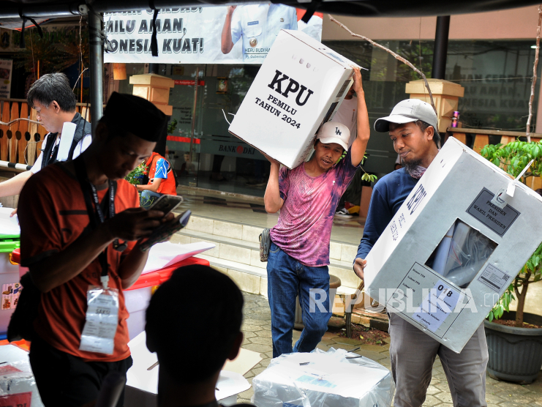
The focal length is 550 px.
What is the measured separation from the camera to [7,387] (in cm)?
237

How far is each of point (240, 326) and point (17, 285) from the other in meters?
2.79

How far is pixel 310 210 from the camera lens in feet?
11.7

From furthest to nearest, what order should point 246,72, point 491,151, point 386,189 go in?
point 246,72
point 491,151
point 386,189

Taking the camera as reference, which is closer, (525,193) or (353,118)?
(525,193)

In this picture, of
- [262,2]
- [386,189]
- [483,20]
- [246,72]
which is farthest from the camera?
[246,72]

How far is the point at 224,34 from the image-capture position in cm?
645

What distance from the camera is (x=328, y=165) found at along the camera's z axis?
354 cm

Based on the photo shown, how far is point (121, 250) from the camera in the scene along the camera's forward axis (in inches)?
76.3

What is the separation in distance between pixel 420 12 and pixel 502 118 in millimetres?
7208

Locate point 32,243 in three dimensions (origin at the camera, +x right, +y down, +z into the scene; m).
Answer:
(-0.76, 0.13, 1.75)

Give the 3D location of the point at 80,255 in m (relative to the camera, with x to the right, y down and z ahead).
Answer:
(-0.59, 0.16, 1.70)

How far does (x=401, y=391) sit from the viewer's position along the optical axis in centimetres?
278

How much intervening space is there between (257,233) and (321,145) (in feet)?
13.6

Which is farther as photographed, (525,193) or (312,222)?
(312,222)

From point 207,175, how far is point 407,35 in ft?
16.2

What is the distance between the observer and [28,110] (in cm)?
1021

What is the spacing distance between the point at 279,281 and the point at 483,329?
1.31 meters

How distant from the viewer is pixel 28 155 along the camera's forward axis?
10284 mm

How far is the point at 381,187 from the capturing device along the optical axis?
3022 millimetres

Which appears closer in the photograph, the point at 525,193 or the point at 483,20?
the point at 525,193

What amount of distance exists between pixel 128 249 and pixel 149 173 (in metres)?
4.04

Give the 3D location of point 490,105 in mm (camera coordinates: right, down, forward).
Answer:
(3446, -1545, 8688)
